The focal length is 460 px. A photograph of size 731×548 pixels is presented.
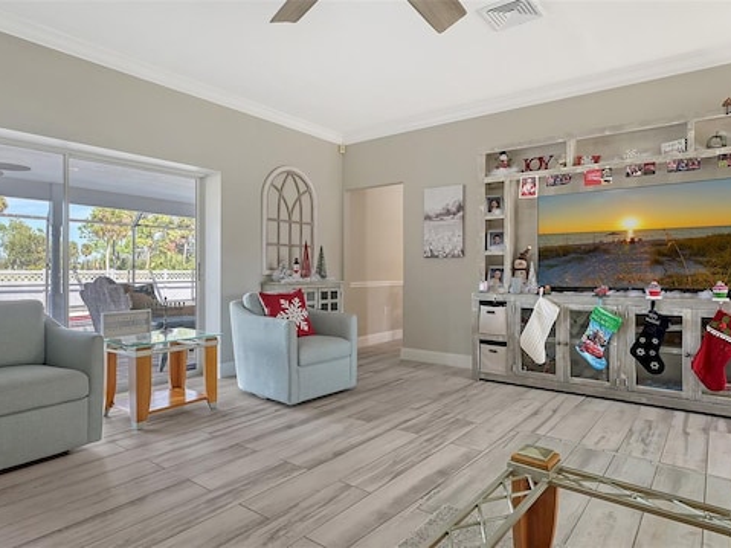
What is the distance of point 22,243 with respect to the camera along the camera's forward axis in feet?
11.3

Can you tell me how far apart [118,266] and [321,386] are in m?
2.05

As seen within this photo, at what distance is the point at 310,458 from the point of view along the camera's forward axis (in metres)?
2.60

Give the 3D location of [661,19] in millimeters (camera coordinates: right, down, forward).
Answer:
(2011, -1733, 3175)

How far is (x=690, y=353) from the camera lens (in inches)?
137

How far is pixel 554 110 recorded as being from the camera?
14.5 ft

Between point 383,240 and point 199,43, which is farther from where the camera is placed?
point 383,240

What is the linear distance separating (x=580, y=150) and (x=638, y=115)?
20.1 inches

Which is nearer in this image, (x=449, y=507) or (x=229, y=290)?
(x=449, y=507)

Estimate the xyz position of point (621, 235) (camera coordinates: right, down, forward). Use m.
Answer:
(2.20, -0.33, 4.01)

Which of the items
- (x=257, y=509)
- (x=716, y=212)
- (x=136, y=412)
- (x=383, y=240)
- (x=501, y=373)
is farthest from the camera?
(x=383, y=240)

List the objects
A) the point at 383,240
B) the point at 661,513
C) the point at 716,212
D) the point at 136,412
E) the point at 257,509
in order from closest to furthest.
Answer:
the point at 661,513 → the point at 257,509 → the point at 136,412 → the point at 716,212 → the point at 383,240

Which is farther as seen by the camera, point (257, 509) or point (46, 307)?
point (46, 307)

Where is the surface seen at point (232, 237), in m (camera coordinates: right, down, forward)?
(-1.33, -0.37, 4.63)

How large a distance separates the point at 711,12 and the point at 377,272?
4416mm

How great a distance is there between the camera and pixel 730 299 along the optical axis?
136 inches

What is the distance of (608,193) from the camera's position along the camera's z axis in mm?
4069

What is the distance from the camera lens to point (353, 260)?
6.10 metres

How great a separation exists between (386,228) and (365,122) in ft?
5.83

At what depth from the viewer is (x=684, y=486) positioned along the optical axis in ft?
5.12

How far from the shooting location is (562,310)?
401 centimetres

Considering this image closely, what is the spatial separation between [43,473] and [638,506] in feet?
8.83

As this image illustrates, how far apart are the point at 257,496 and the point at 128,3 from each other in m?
3.05
